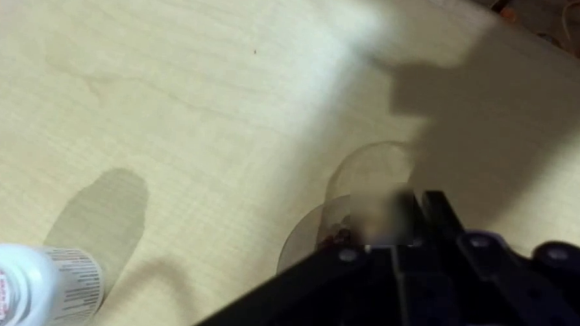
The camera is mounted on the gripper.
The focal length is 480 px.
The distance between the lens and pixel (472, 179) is 0.315 m.
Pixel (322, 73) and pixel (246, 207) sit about 0.107 m from each other.
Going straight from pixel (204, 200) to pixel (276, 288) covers 0.216 m.
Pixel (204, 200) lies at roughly 0.316 m from the camera.
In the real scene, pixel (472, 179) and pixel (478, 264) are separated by 0.215 m, point to point.
